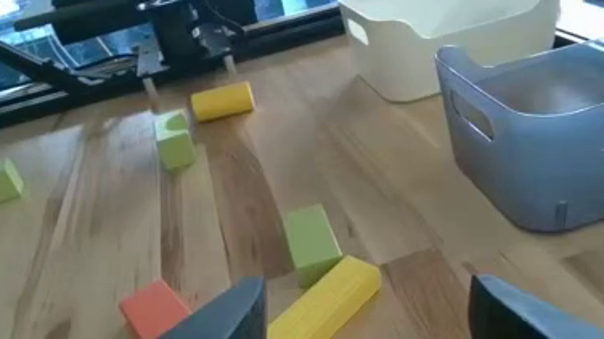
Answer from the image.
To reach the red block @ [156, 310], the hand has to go left.
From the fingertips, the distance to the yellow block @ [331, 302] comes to 7 inches.
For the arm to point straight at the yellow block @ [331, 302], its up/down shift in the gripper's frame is 4 inches down.
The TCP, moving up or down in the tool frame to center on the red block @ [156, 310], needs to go 4 inches down.
